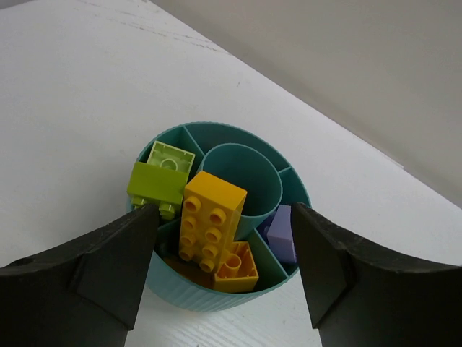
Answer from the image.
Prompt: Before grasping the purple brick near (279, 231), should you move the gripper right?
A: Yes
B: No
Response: A

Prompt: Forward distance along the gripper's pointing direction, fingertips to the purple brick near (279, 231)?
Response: 1.6 centimeters

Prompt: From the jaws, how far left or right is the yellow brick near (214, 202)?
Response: 0.4 centimeters left

